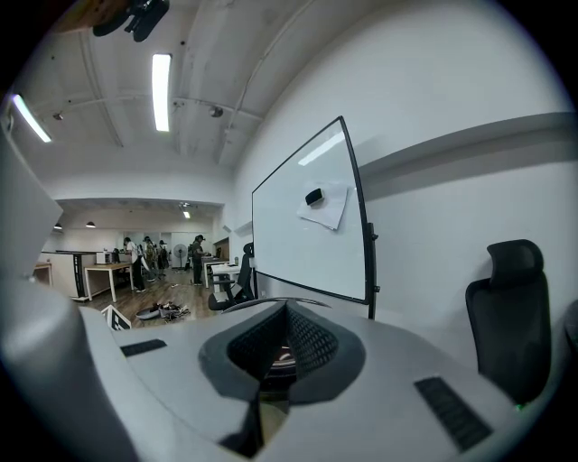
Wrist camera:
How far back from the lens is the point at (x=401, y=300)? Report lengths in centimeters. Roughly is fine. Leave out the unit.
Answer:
57
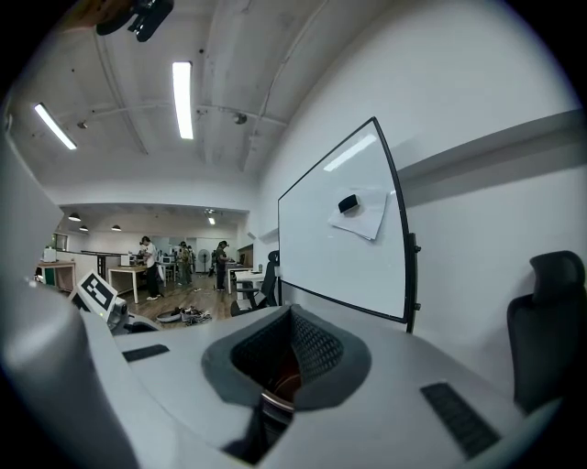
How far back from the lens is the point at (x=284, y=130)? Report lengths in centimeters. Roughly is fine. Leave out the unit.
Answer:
188
